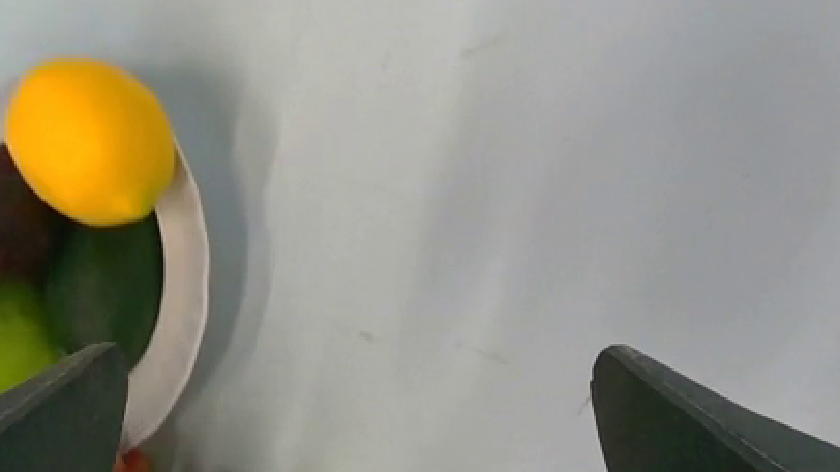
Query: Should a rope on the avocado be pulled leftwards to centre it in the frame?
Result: No.
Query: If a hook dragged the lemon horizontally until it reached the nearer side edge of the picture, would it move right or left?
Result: Left.
